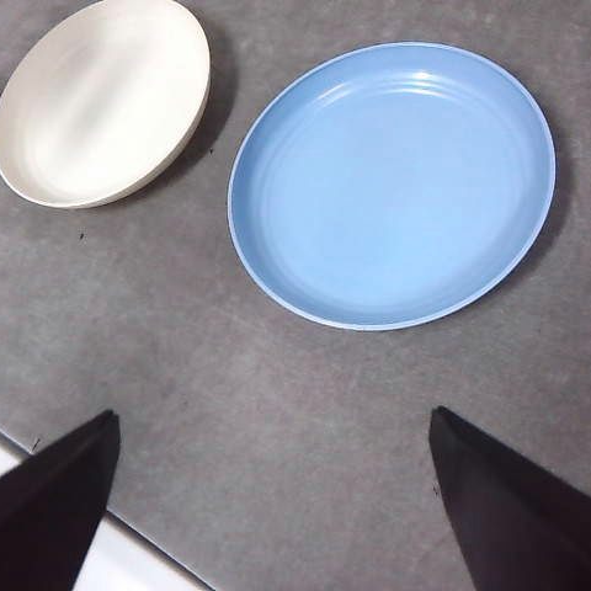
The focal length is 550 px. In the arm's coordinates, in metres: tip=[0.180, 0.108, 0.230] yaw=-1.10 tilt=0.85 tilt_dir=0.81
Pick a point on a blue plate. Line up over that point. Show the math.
Blue plate: at (392, 185)
Going straight down, the gripper lands at: (410, 496)
Error right in the image ~ 0.009 m (measured parallel to the ground, though from here the point appears left of the landing spot)
Error up in the image ~ 0.191 m
Image right, in the arm's axes = (cos(yaw), sin(yaw)) = (cos(-1.10), sin(-1.10)) = (0.454, -0.891)
Image up, in the arm's axes = (-sin(yaw), cos(yaw)) = (0.891, 0.454)
Move = error right * image right + error up * image up = 0.009 * (0.454, -0.891) + 0.191 * (0.891, 0.454) = (0.174, 0.079) m
Goal = tip + move = (0.180, 0.108) + (0.174, 0.079) = (0.354, 0.187) m
Distance to move = sqrt(0.174**2 + 0.079**2) = 0.191 m
Already lined up (within 0.02 m)? 0.191 >= 0.02, so no
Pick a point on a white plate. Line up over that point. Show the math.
White plate: at (101, 105)
Going straight down, the gripper lands at: (410, 496)
Error right in the image ~ -0.219 m
Error up in the image ~ 0.310 m
Image right, in the arm's axes = (cos(yaw), sin(yaw)) = (cos(-1.10), sin(-1.10)) = (0.454, -0.891)
Image up, in the arm's axes = (-sin(yaw), cos(yaw)) = (0.891, 0.454)
Move = error right * image right + error up * image up = -0.219 * (0.454, -0.891) + 0.310 * (0.891, 0.454) = (0.177, 0.336) m
Goal = tip + move = (0.180, 0.108) + (0.177, 0.336) = (0.357, 0.444) m
Distance to move = sqrt(0.177**2 + 0.336**2) = 0.380 m
Already lined up (within 0.02 m)? 0.380 >= 0.02, so no
